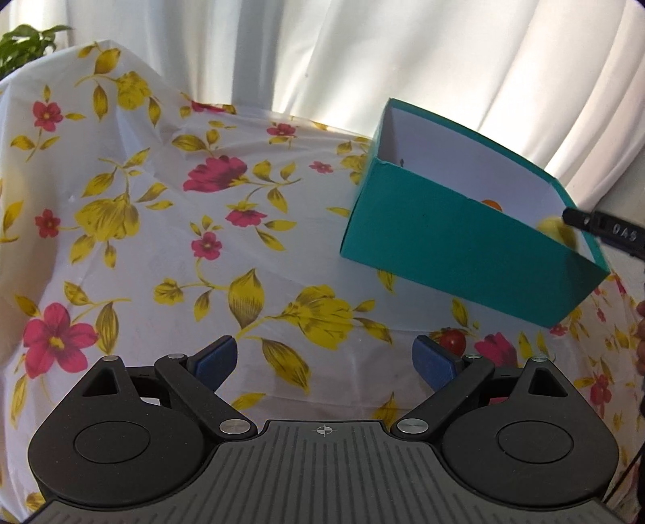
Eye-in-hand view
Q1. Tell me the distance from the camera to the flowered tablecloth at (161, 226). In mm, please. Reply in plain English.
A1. In camera coordinates, the flowered tablecloth at (161, 226) has a depth of 261 mm.

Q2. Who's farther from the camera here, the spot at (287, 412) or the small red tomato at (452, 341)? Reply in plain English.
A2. Between the spot at (287, 412) and the small red tomato at (452, 341), the greater distance from the camera belongs to the small red tomato at (452, 341).

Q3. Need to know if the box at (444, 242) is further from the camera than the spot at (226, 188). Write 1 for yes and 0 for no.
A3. 0

